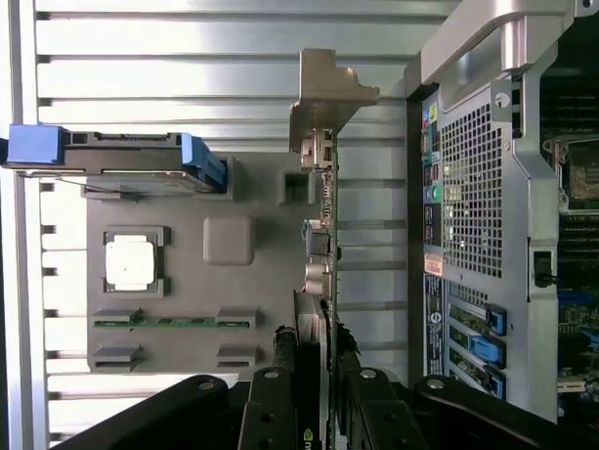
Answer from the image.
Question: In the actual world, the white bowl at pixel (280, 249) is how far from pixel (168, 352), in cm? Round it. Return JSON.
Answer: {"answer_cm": null}

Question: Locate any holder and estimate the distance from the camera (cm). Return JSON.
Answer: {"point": [181, 284], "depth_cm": 36}

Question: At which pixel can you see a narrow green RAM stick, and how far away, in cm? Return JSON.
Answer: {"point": [171, 322], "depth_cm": 34}

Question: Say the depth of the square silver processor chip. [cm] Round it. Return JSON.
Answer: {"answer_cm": 34}

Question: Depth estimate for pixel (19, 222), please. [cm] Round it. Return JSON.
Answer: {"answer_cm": 36}

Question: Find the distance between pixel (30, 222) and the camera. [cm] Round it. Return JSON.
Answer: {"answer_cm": 36}

